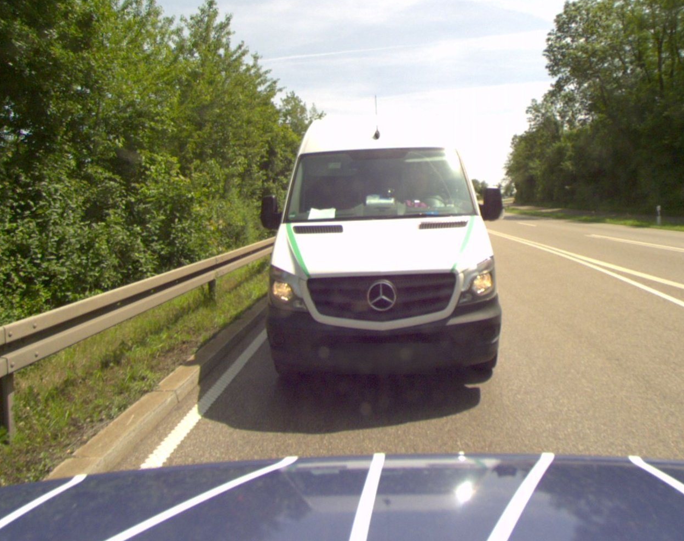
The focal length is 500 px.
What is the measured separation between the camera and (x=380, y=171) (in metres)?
4.91

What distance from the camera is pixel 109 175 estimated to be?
10.7 meters

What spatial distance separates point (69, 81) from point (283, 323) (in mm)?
5037

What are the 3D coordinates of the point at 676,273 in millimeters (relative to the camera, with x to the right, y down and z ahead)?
(7499, 73, 10638)

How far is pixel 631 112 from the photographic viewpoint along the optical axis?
3783cm

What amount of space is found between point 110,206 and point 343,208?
6267mm

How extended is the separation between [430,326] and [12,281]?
233 inches

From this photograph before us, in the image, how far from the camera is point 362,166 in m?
4.97

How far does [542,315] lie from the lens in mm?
7425

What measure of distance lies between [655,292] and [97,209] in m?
10.2

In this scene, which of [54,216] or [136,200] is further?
[136,200]

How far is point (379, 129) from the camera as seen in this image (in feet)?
17.7

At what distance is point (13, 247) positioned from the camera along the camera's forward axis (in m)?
6.68

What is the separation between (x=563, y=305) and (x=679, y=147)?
2859 centimetres

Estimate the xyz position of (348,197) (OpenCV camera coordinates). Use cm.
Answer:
(10, -88, 583)

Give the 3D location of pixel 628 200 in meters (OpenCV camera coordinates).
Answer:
(24.66, -5.92, 40.38)

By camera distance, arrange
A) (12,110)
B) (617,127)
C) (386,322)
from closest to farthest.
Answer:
(386,322) < (12,110) < (617,127)

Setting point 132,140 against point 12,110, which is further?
point 132,140

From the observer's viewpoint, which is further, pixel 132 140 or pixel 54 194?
pixel 132 140

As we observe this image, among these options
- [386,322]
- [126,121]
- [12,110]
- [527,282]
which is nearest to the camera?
[386,322]

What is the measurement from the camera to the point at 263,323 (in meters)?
3.93

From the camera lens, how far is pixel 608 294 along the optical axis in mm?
8761

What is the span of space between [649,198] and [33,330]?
42004 mm
